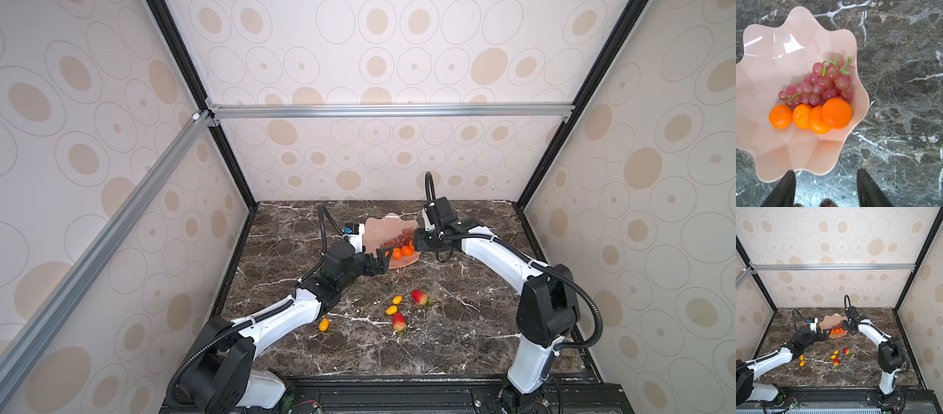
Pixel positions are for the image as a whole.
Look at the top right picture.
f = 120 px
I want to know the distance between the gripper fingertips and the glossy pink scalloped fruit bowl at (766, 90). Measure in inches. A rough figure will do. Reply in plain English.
The glossy pink scalloped fruit bowl at (766, 90) lies roughly 8 in from the fingertips.
